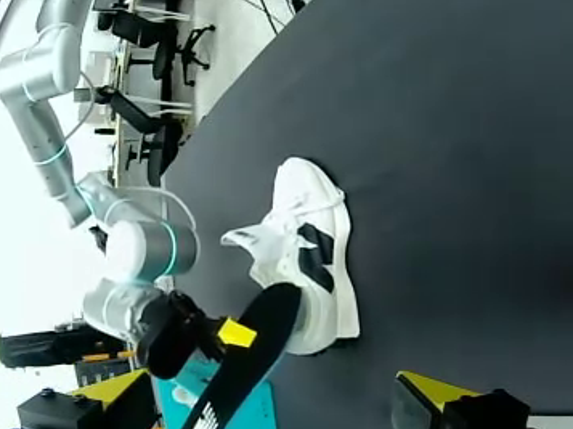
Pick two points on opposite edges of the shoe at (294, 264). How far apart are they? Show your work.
Actual size ≈ 14.3 cm
Edge pixels: (260, 285), (348, 232)
Apparent size = √((348 - 260)² + (285 - 232)²) = 103 px
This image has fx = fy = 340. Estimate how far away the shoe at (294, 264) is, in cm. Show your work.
Depth = focal length · actual size / apparent size = 340 · 14.3 / 103 = 47.2 cm
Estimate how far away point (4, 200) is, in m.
2.61
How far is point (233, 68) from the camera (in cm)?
237.1
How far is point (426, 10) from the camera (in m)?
0.32
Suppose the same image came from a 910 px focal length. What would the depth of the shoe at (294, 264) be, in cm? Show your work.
Depth = focal length · actual size / apparent size = 910 · 14.3 / 103 = 126.3 cm
